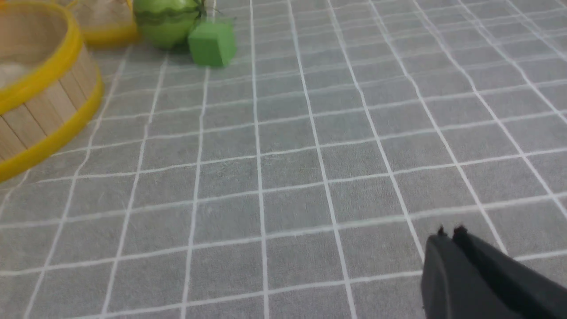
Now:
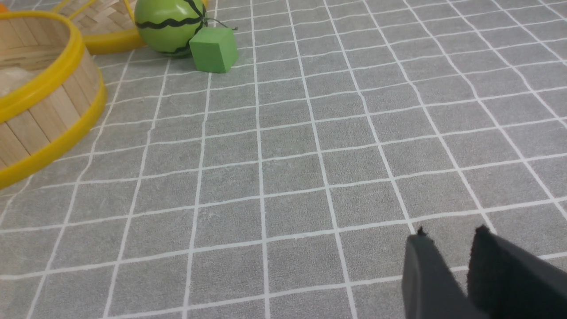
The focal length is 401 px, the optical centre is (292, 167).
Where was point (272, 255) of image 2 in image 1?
[272, 253]
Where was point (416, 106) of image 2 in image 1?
[415, 100]
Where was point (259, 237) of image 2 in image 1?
[259, 234]
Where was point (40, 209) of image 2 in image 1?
[37, 204]
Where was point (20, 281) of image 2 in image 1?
[19, 277]
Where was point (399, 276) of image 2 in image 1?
[400, 274]
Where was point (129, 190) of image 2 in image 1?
[127, 185]
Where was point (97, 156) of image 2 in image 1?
[95, 150]
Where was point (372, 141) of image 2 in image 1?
[370, 135]
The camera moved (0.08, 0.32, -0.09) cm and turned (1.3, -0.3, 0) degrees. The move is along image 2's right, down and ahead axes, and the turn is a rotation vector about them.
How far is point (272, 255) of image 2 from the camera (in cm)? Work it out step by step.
Match in image 1: (272, 253)
Lens distortion: small
Without the rotation = (272, 253) rotated by (-1.3, 0.3, 0) degrees = (274, 263)
Shift in y = 263 - 255 = 8 px, too small to triangulate
Depth by eye ≈ 25.6 cm
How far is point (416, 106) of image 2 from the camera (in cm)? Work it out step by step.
Match in image 1: (415, 100)
Lens distortion: small
Without the rotation = (415, 100) rotated by (-1.3, 0.3, 0) degrees = (417, 109)
Shift in y = 109 - 106 = 3 px, too small to triangulate
Depth by eye ≈ 34.9 cm
